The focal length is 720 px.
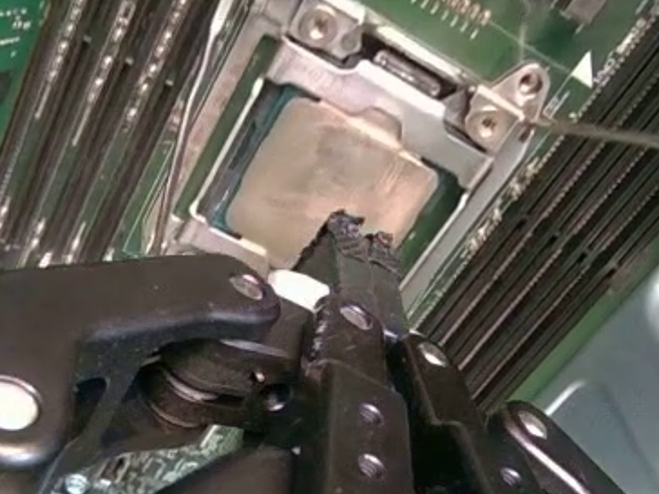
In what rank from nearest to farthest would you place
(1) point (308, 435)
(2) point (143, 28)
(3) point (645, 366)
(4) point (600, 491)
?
1. (1) point (308, 435)
2. (4) point (600, 491)
3. (2) point (143, 28)
4. (3) point (645, 366)

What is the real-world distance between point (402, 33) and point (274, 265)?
0.065 metres

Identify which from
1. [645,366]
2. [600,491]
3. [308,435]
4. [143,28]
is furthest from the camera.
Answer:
[645,366]

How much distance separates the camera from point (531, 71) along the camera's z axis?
0.573 feet

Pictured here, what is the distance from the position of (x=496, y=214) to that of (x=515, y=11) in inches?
1.99

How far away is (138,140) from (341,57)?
5.3 cm

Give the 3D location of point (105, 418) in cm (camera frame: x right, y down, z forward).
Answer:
(-3.0, 2.3, 9.4)

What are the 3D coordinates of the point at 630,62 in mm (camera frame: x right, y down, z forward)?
(71, -43, 176)

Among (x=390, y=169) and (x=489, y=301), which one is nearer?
(x=390, y=169)

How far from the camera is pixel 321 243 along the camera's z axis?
0.160 m

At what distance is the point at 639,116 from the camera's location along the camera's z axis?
0.182 meters

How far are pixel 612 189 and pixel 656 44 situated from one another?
0.036 meters

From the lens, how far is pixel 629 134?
0.182m

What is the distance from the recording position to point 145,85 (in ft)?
0.565

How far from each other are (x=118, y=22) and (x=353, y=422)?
4.64 inches

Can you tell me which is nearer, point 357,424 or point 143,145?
point 357,424

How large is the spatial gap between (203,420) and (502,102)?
10.8 cm

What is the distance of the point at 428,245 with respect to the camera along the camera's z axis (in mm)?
194

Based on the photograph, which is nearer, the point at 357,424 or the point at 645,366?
the point at 357,424

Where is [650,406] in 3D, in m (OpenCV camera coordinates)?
(0.081, 0.041, 0.182)

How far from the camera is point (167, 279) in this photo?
0.102 meters

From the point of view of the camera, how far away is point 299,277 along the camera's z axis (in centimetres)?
13.6

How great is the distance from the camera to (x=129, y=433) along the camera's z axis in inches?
3.95
